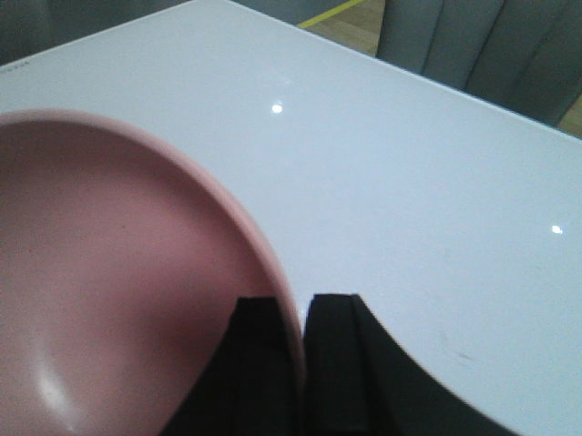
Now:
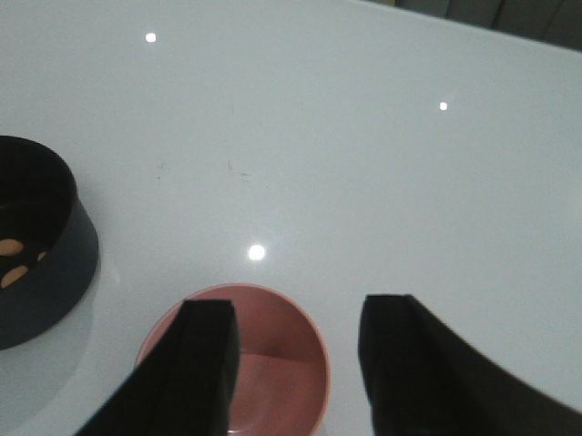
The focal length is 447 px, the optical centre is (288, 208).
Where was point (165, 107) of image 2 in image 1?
[361, 234]
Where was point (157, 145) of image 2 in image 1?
[350, 283]
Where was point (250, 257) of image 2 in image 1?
out of view
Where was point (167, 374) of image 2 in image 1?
on the gripper
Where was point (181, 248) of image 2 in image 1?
out of view
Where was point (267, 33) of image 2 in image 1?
[482, 164]
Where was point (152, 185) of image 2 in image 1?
hidden
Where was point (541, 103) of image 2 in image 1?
out of view
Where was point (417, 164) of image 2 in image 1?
out of view
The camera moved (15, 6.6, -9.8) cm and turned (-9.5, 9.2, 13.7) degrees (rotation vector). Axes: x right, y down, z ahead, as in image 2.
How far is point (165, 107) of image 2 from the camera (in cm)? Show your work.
Match in image 1: (361, 234)
Lens distortion: small
Without the rotation = (361, 234) rotated by (9.5, -9.2, -13.7) degrees = (285, 151)
Parallax in x = 285 − 165 = 120 px
Pixels from centre = 285 − 288 = -3 px
Depth = (focal length × move right − pixels from centre × move ahead) / parallax = (447 × 15 − (-3) × (-9.8)) / 120 = (6705 − 29.4) / 120 = 6675.6 / 120 = 55.6 cm
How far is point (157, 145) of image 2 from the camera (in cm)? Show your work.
Match in image 1: (350, 283)
Lens distortion: small
Without the rotation = (350, 283) rotated by (9.5, -9.2, -13.7) degrees = (285, 200)
Parallax in x = 285 − 157 = 128 px
Pixels from centre = 285 − 288 = -3 px
Depth = (focal length × move right − pixels from centre × move ahead) / parallax = (447 × 15 − (-3) × (-9.8)) / 128 = (6705 − 29.4) / 128 = 6675.6 / 128 = 52.2 cm
